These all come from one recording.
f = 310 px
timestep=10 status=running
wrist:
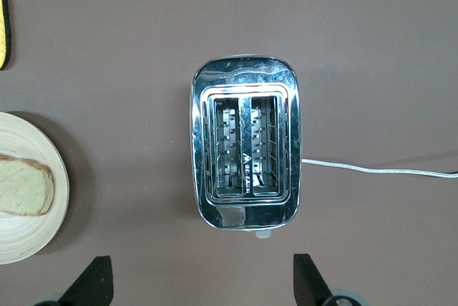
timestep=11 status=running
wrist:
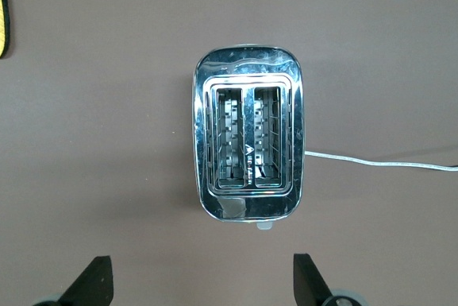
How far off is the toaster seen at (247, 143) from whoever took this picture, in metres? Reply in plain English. In camera coordinates, the toaster seen at (247, 143) has a depth of 0.431 m.
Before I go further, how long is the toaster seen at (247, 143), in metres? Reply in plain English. The physical length of the toaster seen at (247, 143) comes to roughly 0.246 m.
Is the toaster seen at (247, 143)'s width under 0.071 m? no
